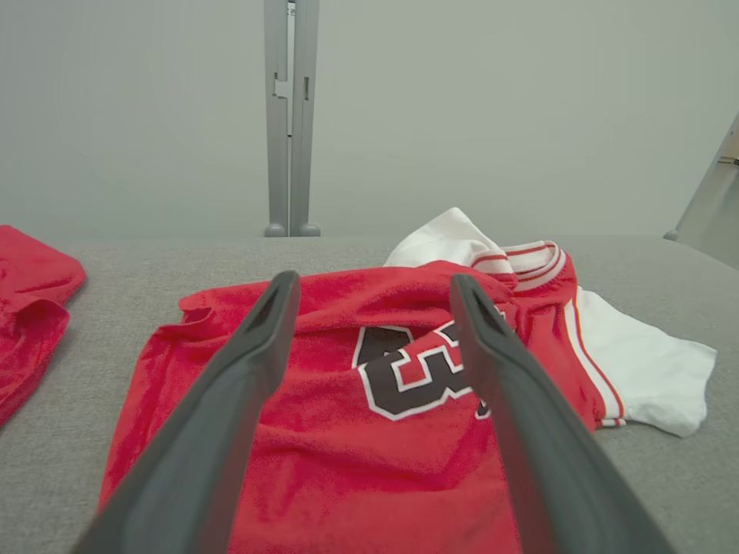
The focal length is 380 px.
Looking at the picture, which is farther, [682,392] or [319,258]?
[319,258]

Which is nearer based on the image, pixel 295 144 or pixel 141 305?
pixel 141 305

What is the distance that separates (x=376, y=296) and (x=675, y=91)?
918mm

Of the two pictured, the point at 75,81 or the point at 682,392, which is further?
the point at 75,81

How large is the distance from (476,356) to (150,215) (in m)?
0.710

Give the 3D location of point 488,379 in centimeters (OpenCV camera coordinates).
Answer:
(2.6, 2.2, 8.3)

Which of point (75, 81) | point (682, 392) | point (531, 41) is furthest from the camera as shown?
point (531, 41)

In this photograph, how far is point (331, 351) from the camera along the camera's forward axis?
21.4 centimetres

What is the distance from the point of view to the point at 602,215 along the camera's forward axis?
35.22 inches

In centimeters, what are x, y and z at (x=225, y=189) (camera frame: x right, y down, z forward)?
(-25.6, -15.6, 65.7)

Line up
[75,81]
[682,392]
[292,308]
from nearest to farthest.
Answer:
[292,308] < [682,392] < [75,81]

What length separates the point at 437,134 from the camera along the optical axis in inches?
27.17

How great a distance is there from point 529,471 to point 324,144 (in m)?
0.657

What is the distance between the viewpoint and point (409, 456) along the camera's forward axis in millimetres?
183

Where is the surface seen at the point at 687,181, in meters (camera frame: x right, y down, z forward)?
(0.780, -0.233, 0.900)

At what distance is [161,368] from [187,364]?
0.046ft

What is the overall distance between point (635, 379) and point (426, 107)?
55.0cm

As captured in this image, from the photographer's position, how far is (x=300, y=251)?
1.290 ft

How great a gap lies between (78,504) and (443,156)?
2.303 feet

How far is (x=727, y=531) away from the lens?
194mm

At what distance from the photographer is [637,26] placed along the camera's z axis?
2.166 feet

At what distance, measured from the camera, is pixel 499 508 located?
0.175m

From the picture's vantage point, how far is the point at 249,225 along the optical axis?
705 millimetres
